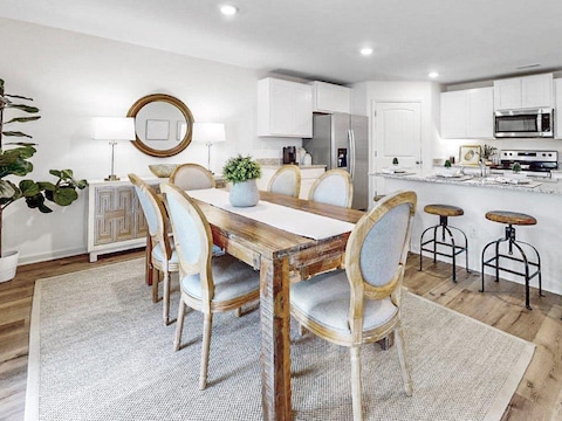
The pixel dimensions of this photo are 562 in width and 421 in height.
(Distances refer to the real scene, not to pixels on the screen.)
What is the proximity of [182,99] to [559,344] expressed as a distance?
447 cm

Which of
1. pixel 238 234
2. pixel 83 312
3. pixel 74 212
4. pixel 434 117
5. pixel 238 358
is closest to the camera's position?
pixel 238 234

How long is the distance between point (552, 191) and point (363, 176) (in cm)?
344

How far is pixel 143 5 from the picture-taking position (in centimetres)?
297

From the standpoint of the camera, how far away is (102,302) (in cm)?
272

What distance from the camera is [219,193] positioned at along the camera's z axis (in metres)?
2.91

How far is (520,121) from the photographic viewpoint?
16.3 feet

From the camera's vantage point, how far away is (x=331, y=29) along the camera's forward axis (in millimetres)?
3423

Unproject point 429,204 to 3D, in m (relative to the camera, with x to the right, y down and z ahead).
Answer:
(1.56, -0.07, 3.52)

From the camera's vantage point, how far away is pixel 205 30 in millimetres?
3540

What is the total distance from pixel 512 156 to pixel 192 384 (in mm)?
5929

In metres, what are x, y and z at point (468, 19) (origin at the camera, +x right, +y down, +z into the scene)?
(1.75, -1.78, 3.09)

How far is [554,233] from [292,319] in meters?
2.22

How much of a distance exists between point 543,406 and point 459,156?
552 centimetres

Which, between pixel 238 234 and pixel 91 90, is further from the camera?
pixel 91 90

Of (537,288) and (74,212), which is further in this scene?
(74,212)

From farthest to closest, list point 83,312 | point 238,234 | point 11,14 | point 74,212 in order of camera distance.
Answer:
point 74,212 > point 11,14 > point 83,312 > point 238,234

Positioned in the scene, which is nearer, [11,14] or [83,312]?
[83,312]

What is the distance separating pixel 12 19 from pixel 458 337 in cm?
468

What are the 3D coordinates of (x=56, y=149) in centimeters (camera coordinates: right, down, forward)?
(-232, -64, 376)

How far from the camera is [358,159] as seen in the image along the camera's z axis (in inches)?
224

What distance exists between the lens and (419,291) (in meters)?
2.74

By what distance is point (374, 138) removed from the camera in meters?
5.90
